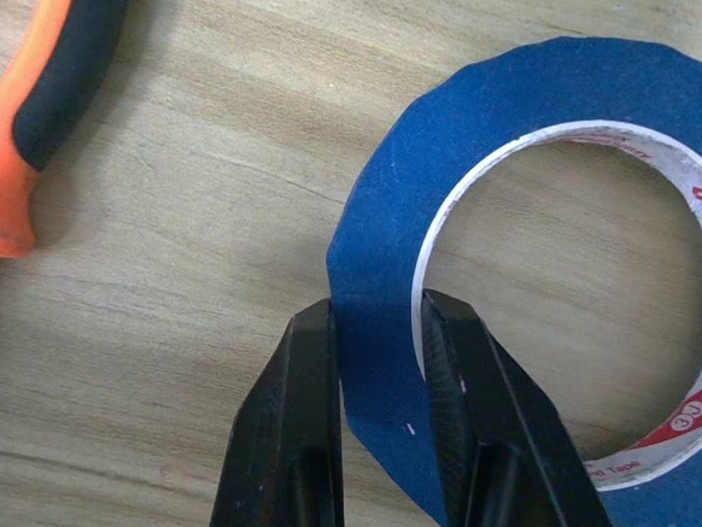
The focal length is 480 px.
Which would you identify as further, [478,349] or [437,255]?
[437,255]

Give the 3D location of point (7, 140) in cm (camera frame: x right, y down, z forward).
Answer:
(-6.7, -2.4, 9.0)

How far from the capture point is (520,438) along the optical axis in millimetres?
64

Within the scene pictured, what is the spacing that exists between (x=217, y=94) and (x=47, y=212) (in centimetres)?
4.6

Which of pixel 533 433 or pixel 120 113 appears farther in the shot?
pixel 120 113

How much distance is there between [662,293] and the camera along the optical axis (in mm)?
124

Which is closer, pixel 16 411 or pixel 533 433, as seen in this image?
pixel 533 433

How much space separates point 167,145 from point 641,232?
0.12 m

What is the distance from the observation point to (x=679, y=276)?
12.4cm

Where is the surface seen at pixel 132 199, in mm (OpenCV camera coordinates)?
(-49, -14, 105)

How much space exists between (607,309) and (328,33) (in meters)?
0.10

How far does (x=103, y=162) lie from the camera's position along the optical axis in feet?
0.34

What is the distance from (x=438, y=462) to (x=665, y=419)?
79 mm

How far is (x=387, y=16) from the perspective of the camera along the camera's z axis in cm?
11.0

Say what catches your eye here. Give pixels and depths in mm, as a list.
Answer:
- blue tape [525, 343]: 120 mm

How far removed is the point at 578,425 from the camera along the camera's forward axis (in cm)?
12.4

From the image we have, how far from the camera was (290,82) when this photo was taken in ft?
0.35

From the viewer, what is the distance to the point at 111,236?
107 millimetres
